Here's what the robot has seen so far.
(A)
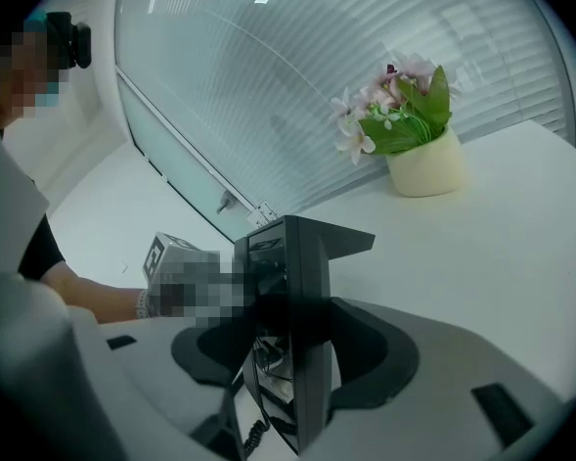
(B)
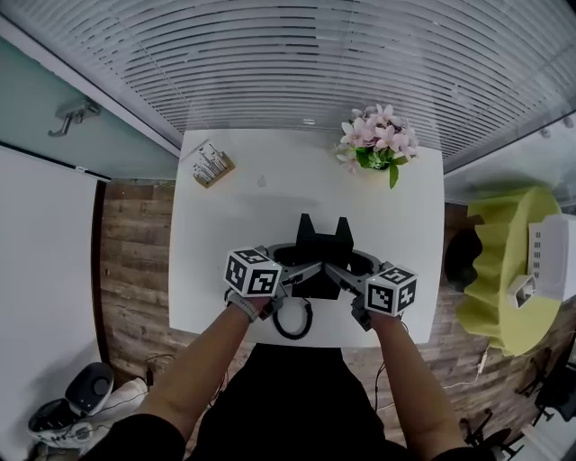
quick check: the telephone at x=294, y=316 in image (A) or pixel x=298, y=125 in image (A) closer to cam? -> The telephone at x=294, y=316 in image (A).
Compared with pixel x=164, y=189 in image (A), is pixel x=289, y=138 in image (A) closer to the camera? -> Yes.
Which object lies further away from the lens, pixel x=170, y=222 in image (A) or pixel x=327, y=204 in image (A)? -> Pixel x=170, y=222 in image (A).
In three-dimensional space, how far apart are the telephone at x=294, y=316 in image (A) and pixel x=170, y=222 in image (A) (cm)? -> About 163.5 centimetres.
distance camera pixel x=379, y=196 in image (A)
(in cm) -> About 27.5 centimetres.
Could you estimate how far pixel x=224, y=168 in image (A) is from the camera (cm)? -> About 60.3 centimetres.
